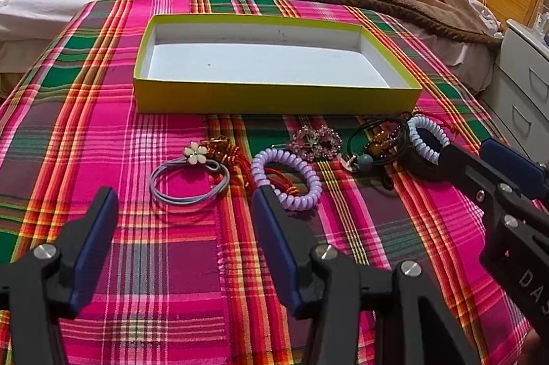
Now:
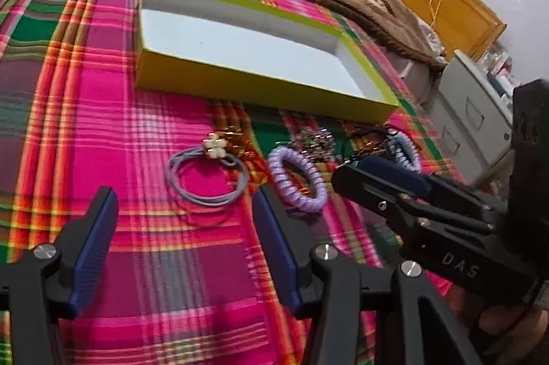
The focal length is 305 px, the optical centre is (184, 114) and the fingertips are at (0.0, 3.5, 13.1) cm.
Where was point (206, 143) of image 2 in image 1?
[186, 152]
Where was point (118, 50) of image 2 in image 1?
[129, 84]
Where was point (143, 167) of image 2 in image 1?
[133, 177]
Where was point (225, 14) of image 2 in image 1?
[237, 34]
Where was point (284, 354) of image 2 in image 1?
[243, 353]
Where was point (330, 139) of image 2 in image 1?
[334, 135]
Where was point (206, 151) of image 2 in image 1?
[188, 159]
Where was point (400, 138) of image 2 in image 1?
[424, 124]
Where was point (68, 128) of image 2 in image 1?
[77, 150]
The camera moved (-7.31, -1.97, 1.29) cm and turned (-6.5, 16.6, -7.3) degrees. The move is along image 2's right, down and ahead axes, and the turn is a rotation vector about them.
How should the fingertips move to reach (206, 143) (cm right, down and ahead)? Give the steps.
Same point in image 1: (186, 152)
Lens distortion: small
Without the rotation = (186, 152) rotated by (6.5, -16.6, 7.3) degrees = (93, 112)
Disparity in x = 93 - 206 = -113 px
Pixels from centre = 93 - 184 = -91 px
Depth = (focal length × move right - pixels from centre × move ahead) / disparity = (305 × (-7.31) - (-91) × 1.29) / (-113) = (-2229.55 - (-117.39)) / (-113) = -2112.16 / (-113) = 18.7 cm
Right of the camera = (x - centre x) × depth / focal length = (206 - 184) × 18.7 / 305 = 1.3 cm
Down from the camera = (y - centre y) × depth / focal length = (143 - 114) × 18.7 / 305 = 1.8 cm
From the fingertips = (right, down, depth) - fingertips = (1.3, 1.8, 18.7) - (0.0, 3.5, 13.1) = (1.3, -1.7, 5.6) cm
Would the fingertips close on that exact spot? no
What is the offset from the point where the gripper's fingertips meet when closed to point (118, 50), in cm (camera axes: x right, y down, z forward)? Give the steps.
Same point in image 1: (129, 84)
Lens distortion: small
Without the rotation = (129, 84) rotated by (6.5, -16.6, 7.3) degrees = (35, 30)
Disparity in x = 35 - 118 = -83 px
Pixels from centre = 35 - 184 = -149 px
Depth = (focal length × move right - pixels from centre × move ahead) / disparity = (305 × (-7.31) - (-149) × 1.29) / (-83) = (-2229.55 - (-192.21)) / (-83) = -2037.34 / (-83) = 24.5 cm
Right of the camera ≈ -5.5 cm
Down from the camera ≈ -5.3 cm
From the fingertips = (right, down, depth) - fingertips = (-5.5, -5.3, 24.5) - (0.0, 3.5, 13.1) = (-5.5, -8.8, 11.4) cm
Would the fingertips close on that exact spot? no
